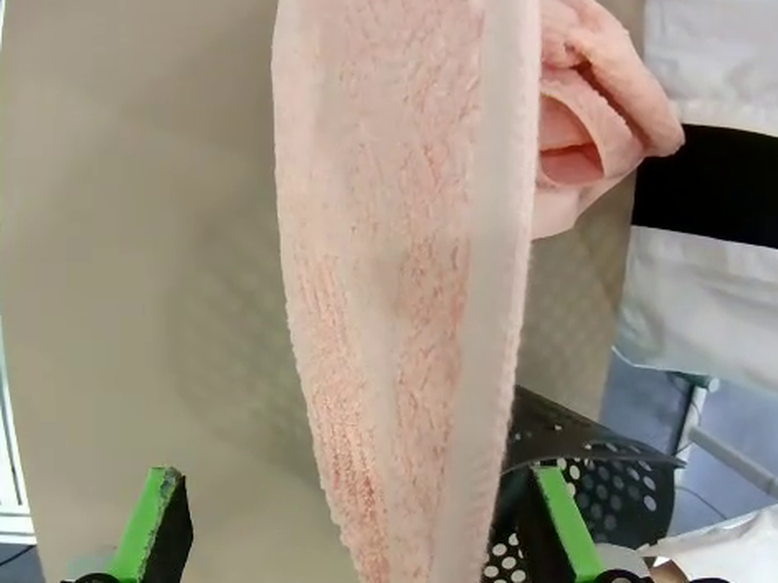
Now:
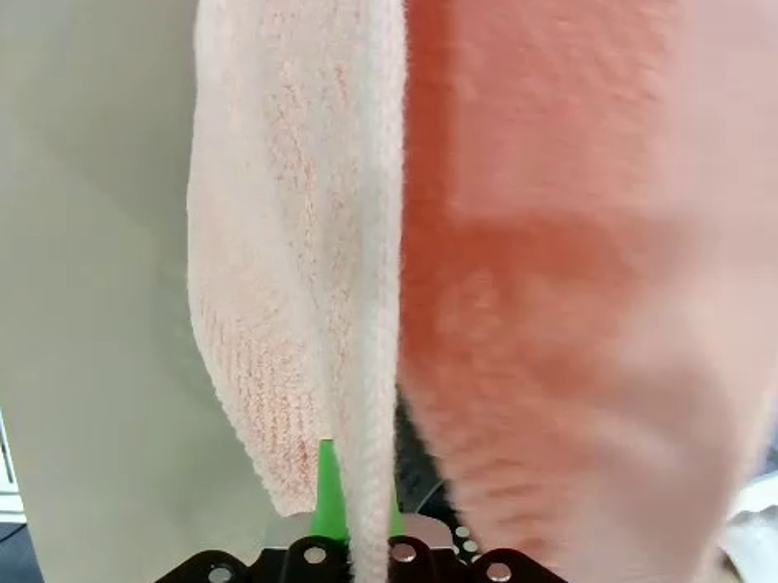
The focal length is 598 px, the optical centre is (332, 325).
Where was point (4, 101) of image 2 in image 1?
[28, 132]
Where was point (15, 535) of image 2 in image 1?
[22, 556]
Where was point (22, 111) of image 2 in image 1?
[46, 143]
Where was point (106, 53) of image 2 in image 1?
[130, 90]
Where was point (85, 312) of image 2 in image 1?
[102, 342]
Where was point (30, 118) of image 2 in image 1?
[54, 150]
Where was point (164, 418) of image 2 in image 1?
[176, 447]
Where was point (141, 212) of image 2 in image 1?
[160, 246]
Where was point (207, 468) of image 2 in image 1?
[216, 496]
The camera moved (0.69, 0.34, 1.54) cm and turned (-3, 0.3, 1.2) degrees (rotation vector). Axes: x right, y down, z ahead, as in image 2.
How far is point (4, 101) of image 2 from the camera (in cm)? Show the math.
Same point in image 1: (28, 132)
Lens distortion: too large to triangulate
Depth by eye ≈ 39.7 cm
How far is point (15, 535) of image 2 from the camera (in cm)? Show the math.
Same point in image 1: (22, 556)
Lens distortion: too large to triangulate
Depth by eye ≈ 150.9 cm
